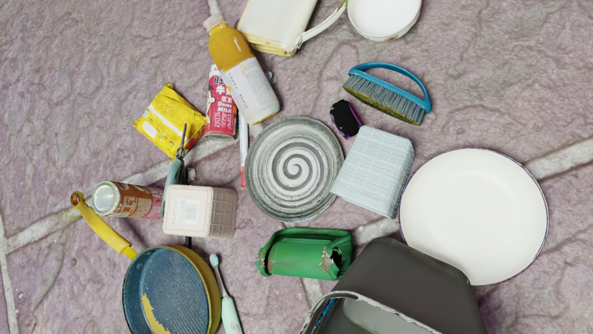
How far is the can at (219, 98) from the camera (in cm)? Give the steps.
Edge pixels: (216, 65), (210, 139)
Actual size across the view ≈ 13.3 cm
Apparent size = √((216 - 210)² + (139 - 65)²) = 74 px
Focal length ≈ 430 px
Depth = focal length × actual size / apparent size = 430 × 13.3 / 74 = 77.3 cm
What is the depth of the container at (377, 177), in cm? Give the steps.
Edge pixels: (391, 133), (362, 207)
Actual size across the view ≈ 11.9 cm
Apparent size = √((391 - 362)² + (207 - 133)²) = 79 px
Depth = focal length × actual size / apparent size = 430 × 11.9 / 79 = 64.8 cm
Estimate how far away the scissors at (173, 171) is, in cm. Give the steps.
Edge pixels: (186, 124), (161, 216)
Actual size across the view ≈ 16.3 cm
Apparent size = √((186 - 161)² + (216 - 124)²) = 95 px
Depth = focal length × actual size / apparent size = 430 × 16.3 / 95 = 73.8 cm
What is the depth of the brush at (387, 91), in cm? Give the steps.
Edge pixels: (348, 71), (431, 108)
Actual size across the view ≈ 14.0 cm
Apparent size = √((431 - 348)² + (108 - 71)²) = 91 px
Depth = focal length × actual size / apparent size = 430 × 14.0 / 91 = 66.2 cm
